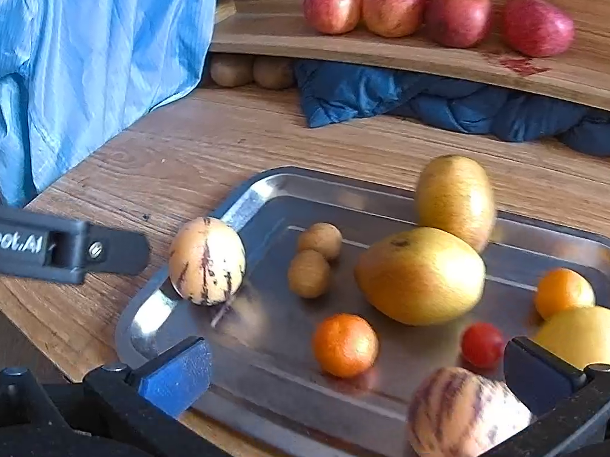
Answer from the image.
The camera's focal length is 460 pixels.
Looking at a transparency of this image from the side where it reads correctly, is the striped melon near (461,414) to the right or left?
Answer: right
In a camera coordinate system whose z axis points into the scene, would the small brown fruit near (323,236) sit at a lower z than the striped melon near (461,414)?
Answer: no
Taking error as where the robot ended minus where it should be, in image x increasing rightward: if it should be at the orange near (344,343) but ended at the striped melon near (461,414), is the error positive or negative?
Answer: positive
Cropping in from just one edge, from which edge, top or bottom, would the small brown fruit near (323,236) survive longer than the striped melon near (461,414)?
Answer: bottom
